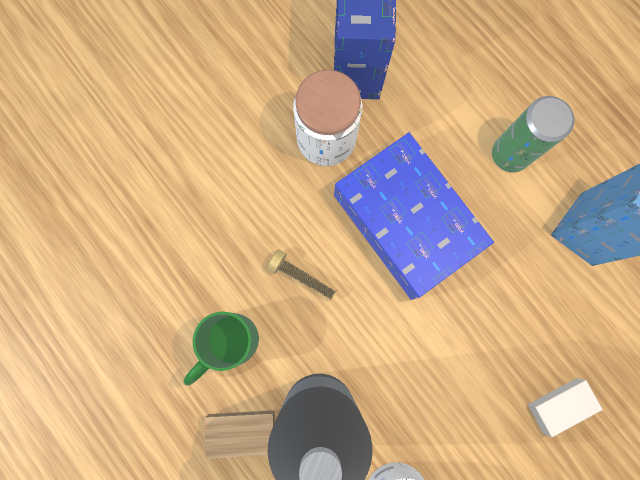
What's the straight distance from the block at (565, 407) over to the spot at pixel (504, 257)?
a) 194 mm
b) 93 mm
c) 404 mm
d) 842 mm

a)

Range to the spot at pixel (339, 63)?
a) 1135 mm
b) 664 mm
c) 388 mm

b)

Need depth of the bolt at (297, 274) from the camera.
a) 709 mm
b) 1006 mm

a)

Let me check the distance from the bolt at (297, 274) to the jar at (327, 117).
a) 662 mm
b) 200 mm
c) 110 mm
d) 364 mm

b)

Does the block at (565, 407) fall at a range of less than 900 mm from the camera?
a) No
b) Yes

b)

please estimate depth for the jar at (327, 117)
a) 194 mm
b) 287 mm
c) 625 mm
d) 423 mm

c)

